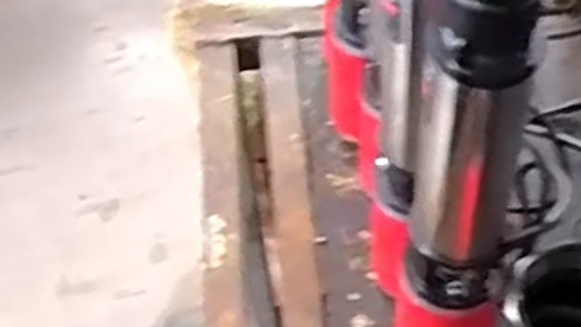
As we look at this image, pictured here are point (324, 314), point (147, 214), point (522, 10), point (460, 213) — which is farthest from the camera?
point (147, 214)

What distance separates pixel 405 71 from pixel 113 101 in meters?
1.425

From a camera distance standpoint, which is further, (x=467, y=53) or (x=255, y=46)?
(x=255, y=46)

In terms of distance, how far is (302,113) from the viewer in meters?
0.991

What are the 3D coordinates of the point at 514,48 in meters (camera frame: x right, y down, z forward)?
(0.117, -0.060, 0.501)

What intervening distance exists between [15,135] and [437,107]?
61.92 inches

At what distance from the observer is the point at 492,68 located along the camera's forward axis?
0.511m

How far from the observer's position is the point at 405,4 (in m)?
0.591

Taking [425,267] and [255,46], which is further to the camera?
[255,46]

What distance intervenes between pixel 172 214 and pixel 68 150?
305 mm

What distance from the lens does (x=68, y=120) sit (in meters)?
1.998

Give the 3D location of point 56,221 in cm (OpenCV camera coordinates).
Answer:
(-44.3, 10.9, 186.8)

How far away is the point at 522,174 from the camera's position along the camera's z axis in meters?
0.789

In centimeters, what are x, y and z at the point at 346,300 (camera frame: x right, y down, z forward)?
(4.9, 12.0, 85.7)

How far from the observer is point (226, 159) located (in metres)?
0.959

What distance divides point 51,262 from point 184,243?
0.249 metres

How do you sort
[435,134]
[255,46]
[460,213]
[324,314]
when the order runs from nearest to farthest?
1. [435,134]
2. [460,213]
3. [324,314]
4. [255,46]

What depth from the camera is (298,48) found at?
1.050 m

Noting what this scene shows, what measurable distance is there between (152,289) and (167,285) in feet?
0.104

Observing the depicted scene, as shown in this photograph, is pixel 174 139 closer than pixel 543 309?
No

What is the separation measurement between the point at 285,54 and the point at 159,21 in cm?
104.4

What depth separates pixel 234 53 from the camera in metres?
1.051

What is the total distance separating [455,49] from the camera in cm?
50.9
